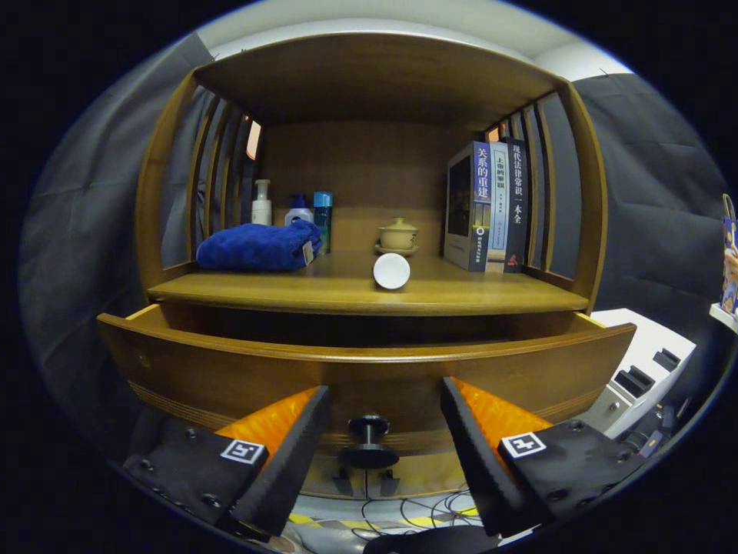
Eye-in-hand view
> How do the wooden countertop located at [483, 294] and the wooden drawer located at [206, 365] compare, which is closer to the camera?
wooden drawer
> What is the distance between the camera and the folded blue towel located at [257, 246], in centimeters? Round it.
33
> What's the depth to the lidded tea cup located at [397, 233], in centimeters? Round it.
47
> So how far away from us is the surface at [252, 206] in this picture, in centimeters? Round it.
50
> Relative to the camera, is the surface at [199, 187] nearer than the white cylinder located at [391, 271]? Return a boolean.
False
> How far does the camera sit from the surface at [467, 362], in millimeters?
140
